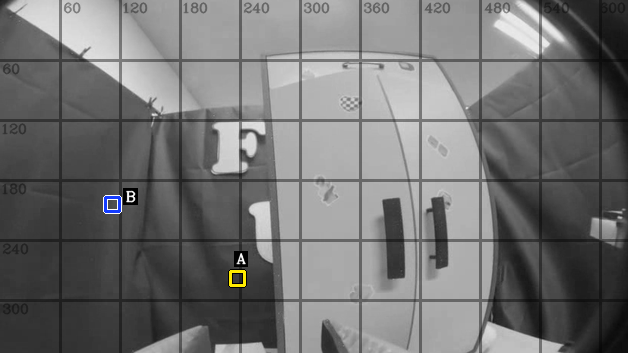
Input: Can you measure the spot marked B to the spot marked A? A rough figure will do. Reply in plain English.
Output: Estimated: 70cm.
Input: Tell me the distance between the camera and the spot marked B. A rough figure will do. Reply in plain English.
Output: I'd estimate 80cm.
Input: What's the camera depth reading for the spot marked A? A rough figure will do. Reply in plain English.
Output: Around 95cm.
